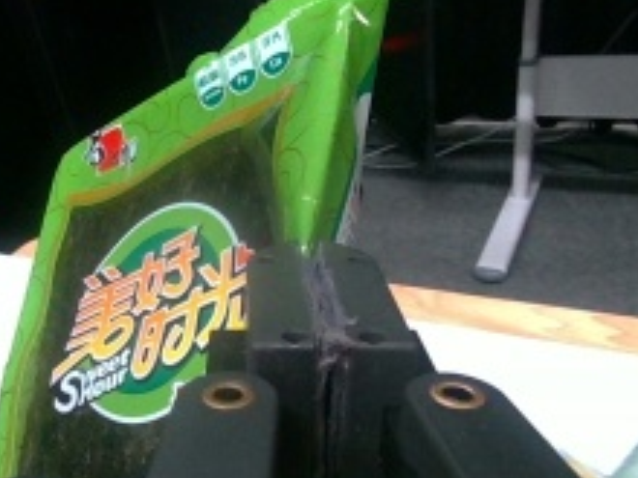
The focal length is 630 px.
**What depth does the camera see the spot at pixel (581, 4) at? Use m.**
The spot at pixel (581, 4) sits about 1.667 m away.

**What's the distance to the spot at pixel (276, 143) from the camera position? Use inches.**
Roughly 4.7 in.

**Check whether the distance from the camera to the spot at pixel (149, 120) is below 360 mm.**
yes

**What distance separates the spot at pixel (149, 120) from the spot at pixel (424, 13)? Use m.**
About 1.511 m apart.

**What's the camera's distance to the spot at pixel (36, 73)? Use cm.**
The camera is 141.3 cm from the spot at pixel (36, 73).

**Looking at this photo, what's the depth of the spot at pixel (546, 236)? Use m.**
The spot at pixel (546, 236) sits about 1.654 m away.

